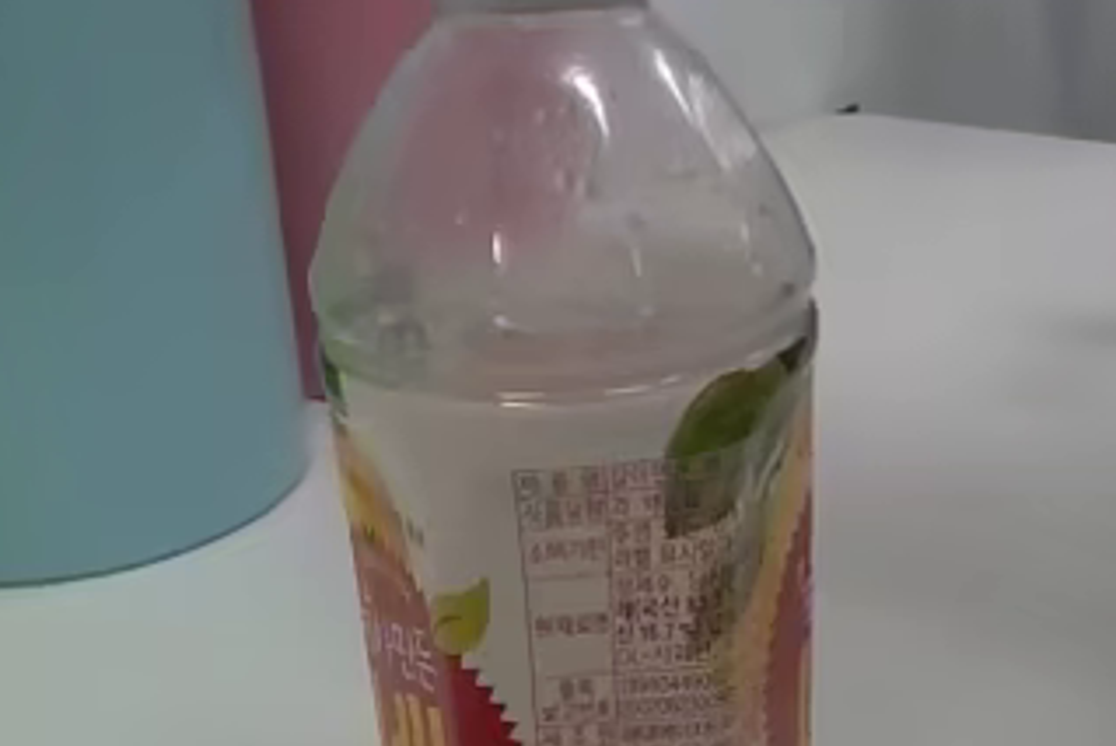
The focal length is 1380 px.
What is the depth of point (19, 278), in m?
0.372
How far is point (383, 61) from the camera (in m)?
0.474
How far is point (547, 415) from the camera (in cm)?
16.2
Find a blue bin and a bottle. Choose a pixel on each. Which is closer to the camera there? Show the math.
Blue bin: at (68, 159), depth ≈ 36.6 cm
Bottle: at (582, 513), depth ≈ 16.9 cm
Comparison: 16.9 < 36.6
Closer to the camera: bottle
